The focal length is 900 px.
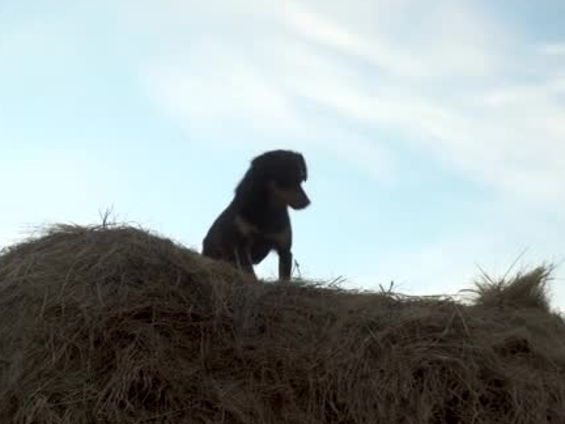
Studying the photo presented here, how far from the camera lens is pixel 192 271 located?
478 centimetres

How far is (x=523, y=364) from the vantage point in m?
4.85

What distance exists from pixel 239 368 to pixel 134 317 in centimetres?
59

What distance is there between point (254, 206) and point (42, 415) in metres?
4.22

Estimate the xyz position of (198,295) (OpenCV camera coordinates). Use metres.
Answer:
(-0.44, 0.44, 4.70)

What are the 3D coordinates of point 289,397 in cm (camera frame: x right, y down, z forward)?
(3, 90, 438)

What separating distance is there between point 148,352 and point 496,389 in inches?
69.3

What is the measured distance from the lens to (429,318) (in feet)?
15.9

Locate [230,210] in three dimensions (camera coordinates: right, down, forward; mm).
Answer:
(-486, -18, 8419)

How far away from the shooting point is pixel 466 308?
5.30 m

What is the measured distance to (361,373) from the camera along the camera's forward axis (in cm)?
444

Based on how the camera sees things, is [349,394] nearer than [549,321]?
Yes

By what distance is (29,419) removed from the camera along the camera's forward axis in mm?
3956

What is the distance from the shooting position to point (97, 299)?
447 centimetres

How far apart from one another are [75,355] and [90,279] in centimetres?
46

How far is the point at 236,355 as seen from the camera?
454 centimetres

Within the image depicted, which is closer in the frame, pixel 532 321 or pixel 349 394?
pixel 349 394

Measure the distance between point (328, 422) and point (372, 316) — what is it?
71 centimetres

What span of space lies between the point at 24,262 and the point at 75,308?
24.9 inches

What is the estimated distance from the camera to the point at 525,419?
4.41m

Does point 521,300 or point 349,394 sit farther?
point 521,300
